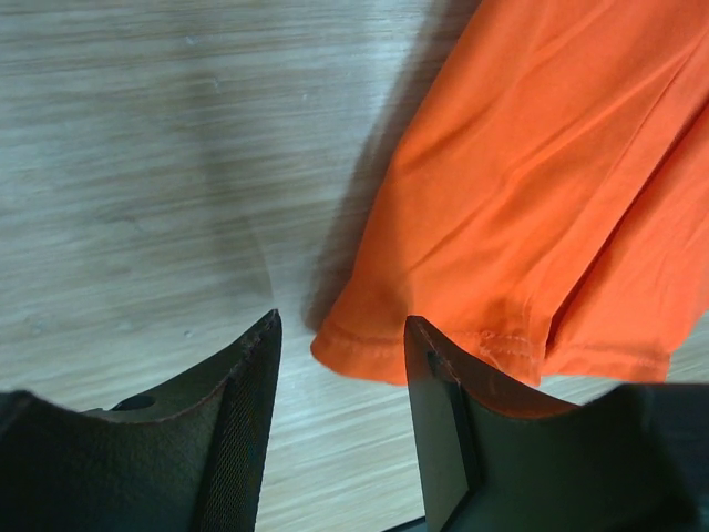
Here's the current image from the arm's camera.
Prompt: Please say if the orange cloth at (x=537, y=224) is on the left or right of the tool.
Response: Aligning the TCP with the orange cloth requires a shift to the right.

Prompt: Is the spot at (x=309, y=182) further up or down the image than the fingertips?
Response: In the image, the spot at (x=309, y=182) appears further up.

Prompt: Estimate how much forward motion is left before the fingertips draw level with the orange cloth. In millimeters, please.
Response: Ignoring sideways offset, the orange cloth is ahead of the fingertips along the tool axis by 39 mm.

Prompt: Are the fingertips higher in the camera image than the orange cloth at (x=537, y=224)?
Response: No.

